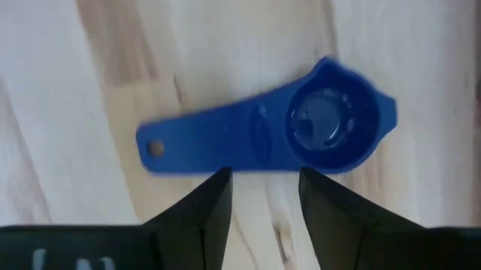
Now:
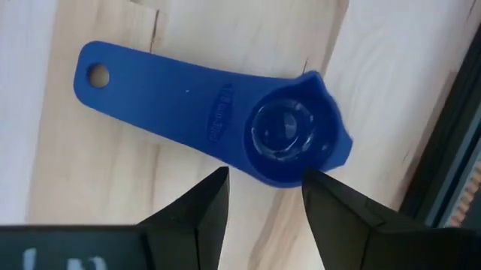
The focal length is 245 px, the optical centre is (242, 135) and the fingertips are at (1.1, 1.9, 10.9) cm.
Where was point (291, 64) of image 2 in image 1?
[302, 61]
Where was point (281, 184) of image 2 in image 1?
[344, 168]
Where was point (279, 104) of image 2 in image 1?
[309, 99]
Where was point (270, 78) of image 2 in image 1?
[290, 83]
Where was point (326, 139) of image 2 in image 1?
[367, 110]
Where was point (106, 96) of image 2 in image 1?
[167, 160]
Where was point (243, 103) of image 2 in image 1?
[275, 115]
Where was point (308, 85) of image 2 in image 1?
[325, 71]
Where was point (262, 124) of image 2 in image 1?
[303, 123]
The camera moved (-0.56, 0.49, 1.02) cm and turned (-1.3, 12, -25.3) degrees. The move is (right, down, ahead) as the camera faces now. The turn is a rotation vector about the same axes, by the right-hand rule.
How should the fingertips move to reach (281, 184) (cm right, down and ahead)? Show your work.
Same point in image 1: (344, 168)
Lens distortion: small
Corrected for the turn = (344, 168) rotated by (1.3, -12, 25.3) degrees = (268, 188)
Parallax in x = 268 − 281 = -13 px
Pixels from centre = 268 − 242 = 26 px
Depth = (focal length × move right − pixels from centre × move ahead) ÷ parallax = (245 × (-0.56) − 26 × 1.02) ÷ (-13) = (-137.2 − 26.52) ÷ (-13) = -163.72 ÷ (-13) = 12.6 cm
Right of the camera = (x − centre x) × depth ÷ focal length = (281 − 242) × 12.6 ÷ 245 = 2.0 cm
Down from the camera = (y − centre y) × depth ÷ focal length = (184 − 135) × 12.6 ÷ 245 = 2.5 cm
From the fingertips = (right, down, depth) − fingertips = (2.0, 2.5, 12.6) − (1.1, 1.9, 10.9) = (0.9, 0.6, 1.7) cm
Between the fingers? maybe
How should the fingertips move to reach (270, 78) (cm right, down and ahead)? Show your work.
Same point in image 1: (290, 83)
Lens distortion: small
Corrected for the turn = (290, 83) rotated by (1.3, -12, 25.3) degrees = (258, 93)
Parallax in y = 93 − 78 = 15 px
Pixels from centre = 93 − 135 = -42 px
Depth = (focal length × move down − pixels from centre × move ahead) ÷ parallax = (245 × 0.49 − (-42) × 1.02) ÷ 15 = (120.05 − (-42.84)) ÷ 15 = 162.89 ÷ 15 = 10.9 cm
Right of the camera = (x − centre x) × depth ÷ focal length = (270 − 242) × 10.9 ÷ 245 = 1.2 cm
Down from the camera = (y − centre y) × depth ÷ focal length = (78 − 135) × 10.9 ÷ 245 = -2.5 cm
From the fingertips = (right, down, depth) − fingertips = (1.2, -2.5, 10.9) − (1.1, 1.9, 10.9) = (0.1, -4.4, 0.0) cm
Between the fingers? no
